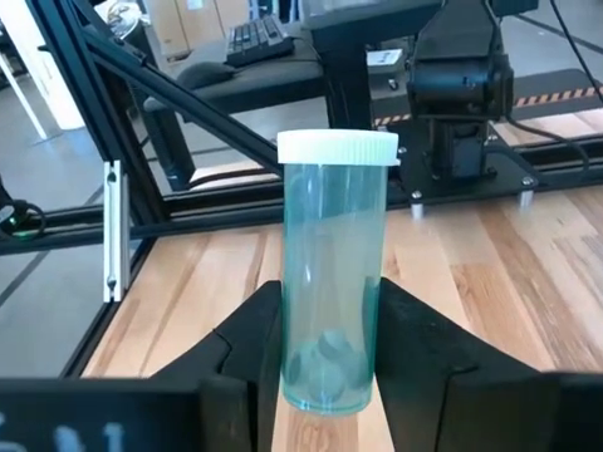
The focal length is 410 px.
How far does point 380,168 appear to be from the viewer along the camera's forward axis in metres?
0.09

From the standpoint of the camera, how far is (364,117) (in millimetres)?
818

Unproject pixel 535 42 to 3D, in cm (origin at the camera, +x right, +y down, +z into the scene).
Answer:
(189.8, -149.5, 337.3)

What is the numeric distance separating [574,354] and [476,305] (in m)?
0.07

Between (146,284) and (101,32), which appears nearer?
(101,32)

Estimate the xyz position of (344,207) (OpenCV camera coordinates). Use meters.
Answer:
(0.009, -0.004, 0.082)

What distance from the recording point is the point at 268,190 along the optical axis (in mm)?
499

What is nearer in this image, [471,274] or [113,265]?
[471,274]

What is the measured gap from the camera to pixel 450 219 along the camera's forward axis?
419 mm

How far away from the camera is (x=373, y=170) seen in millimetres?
84

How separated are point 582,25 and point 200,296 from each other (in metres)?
4.32

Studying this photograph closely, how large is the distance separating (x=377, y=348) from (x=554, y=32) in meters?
4.33

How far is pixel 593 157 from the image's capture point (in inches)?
17.20

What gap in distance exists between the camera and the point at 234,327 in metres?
0.08

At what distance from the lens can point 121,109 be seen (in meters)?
0.42

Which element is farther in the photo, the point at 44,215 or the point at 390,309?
the point at 44,215

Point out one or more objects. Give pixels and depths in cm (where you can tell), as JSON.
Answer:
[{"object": "white cap", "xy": [338, 148], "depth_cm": 8.0}, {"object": "clear teal medicine bottle", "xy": [334, 276]}]
